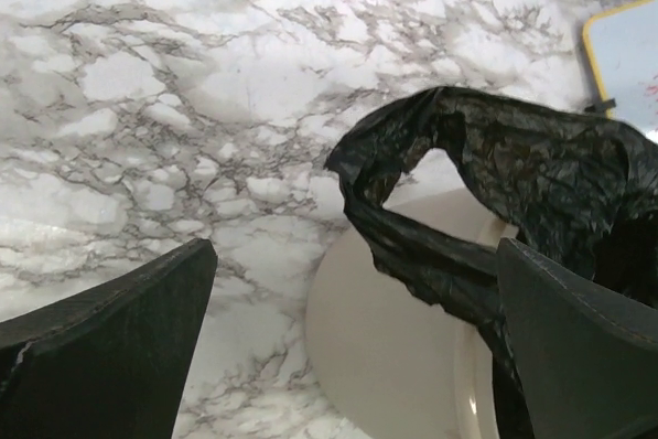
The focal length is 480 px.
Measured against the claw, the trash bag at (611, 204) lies right.
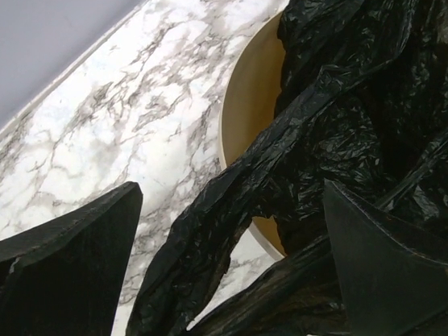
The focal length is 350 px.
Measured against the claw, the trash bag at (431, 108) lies right.
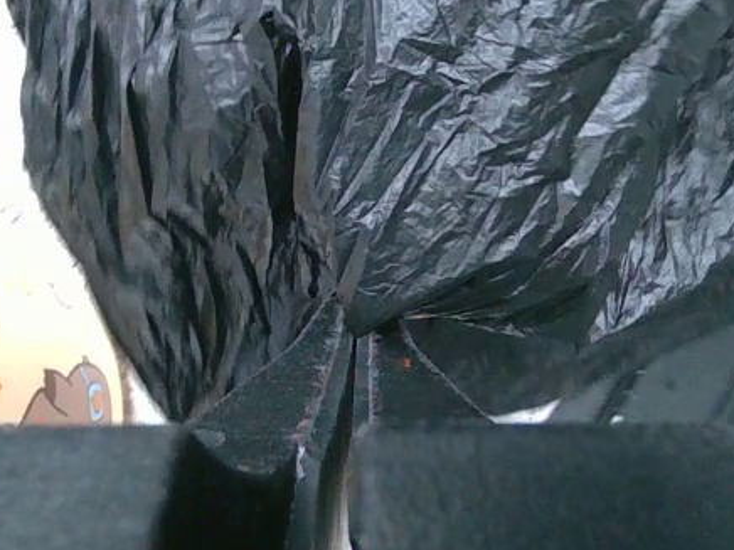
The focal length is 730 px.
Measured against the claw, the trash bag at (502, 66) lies right.
